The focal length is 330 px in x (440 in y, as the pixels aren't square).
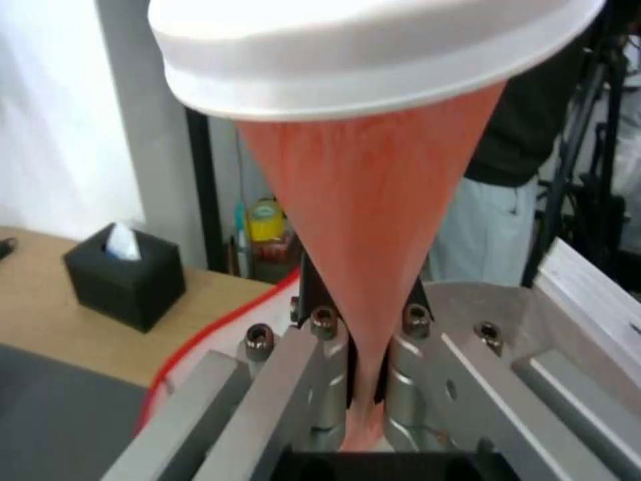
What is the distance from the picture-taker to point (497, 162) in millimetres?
827

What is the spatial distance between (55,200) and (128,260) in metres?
0.367

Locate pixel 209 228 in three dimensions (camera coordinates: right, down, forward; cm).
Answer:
(-31.7, -2.4, 91.7)

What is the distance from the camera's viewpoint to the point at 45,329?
2.210 ft

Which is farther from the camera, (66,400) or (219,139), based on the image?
(219,139)

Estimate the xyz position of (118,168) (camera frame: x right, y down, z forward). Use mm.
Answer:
(-472, -124, 749)

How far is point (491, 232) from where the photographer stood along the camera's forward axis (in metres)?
0.876

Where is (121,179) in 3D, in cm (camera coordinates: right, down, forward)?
(-47.1, -10.5, 75.9)

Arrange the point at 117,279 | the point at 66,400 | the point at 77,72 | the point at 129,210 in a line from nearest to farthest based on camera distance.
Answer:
the point at 66,400
the point at 117,279
the point at 77,72
the point at 129,210

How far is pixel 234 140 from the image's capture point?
3.331 feet

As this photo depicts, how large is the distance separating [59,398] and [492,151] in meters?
1.002

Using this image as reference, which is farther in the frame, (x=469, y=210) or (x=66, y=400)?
(x=469, y=210)

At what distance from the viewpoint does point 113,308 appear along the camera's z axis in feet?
2.147

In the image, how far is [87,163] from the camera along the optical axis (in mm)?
771

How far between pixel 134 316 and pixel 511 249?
0.917 metres

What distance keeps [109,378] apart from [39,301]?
30.5 centimetres

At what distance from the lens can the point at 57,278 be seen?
0.789m

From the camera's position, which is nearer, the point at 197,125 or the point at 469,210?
the point at 197,125

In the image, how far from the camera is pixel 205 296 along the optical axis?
750 mm

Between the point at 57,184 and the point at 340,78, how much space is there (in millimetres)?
1036

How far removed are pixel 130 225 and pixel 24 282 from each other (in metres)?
0.264

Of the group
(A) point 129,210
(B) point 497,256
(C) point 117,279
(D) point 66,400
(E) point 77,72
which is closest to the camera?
(D) point 66,400

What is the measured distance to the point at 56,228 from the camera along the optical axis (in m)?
0.884
